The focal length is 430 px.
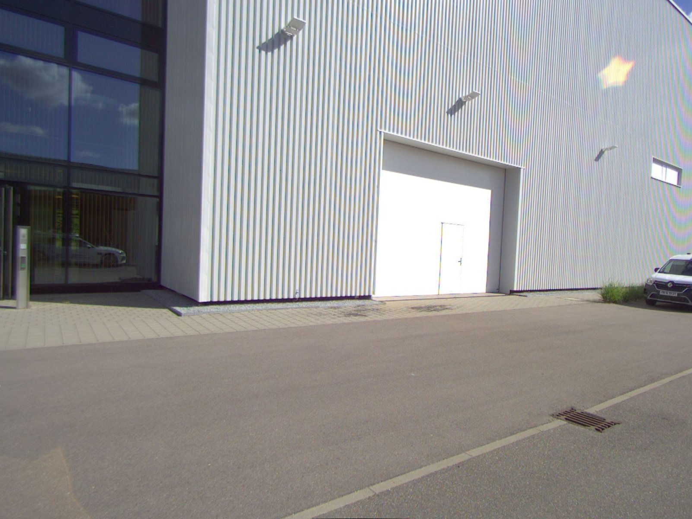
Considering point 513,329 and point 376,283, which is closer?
point 513,329

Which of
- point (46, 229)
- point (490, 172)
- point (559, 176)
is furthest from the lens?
point (559, 176)

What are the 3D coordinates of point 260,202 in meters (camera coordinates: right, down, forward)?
(-1.91, -1.22, 9.59)

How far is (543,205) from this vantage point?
16.0 m

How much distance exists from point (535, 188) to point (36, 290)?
51.8 ft

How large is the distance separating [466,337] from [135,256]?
905 cm

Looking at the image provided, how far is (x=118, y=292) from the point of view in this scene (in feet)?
35.0

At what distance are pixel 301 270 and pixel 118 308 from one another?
3.86 m

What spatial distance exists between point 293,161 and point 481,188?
779 centimetres

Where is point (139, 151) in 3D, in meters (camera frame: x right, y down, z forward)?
(-6.88, -3.45, 14.49)

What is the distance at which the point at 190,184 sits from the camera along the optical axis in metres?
9.39

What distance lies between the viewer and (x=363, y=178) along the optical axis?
11.1 m

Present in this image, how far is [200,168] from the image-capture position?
879 cm

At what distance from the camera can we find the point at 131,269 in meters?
11.7

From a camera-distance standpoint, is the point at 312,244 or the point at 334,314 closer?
the point at 334,314

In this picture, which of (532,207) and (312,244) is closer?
(312,244)

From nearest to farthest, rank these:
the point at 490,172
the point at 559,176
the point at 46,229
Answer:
the point at 46,229, the point at 490,172, the point at 559,176

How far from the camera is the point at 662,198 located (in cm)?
2282

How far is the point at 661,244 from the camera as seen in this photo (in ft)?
75.6

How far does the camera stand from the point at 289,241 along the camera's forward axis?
10031mm

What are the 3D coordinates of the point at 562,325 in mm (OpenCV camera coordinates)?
(4716, 1377, 9073)

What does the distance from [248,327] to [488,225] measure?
424 inches

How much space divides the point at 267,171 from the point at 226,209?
1.26m
